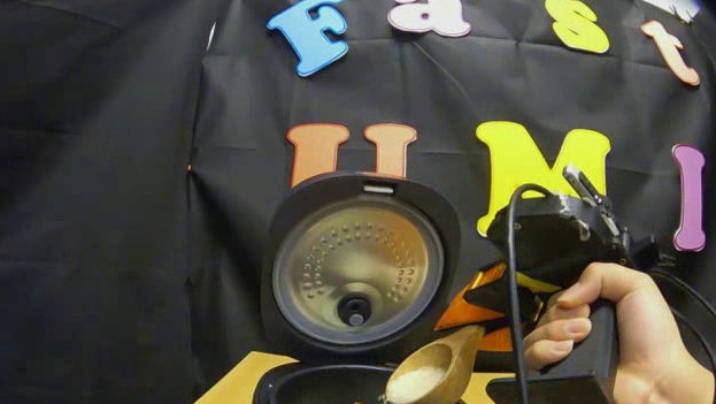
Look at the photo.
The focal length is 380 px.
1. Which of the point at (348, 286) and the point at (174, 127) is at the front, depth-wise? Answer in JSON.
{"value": "point at (348, 286)"}
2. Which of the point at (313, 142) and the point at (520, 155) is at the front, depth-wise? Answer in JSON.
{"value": "point at (520, 155)"}
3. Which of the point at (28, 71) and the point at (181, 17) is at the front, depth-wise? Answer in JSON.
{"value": "point at (28, 71)"}
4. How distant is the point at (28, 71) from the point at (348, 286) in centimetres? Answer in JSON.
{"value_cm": 82.7}
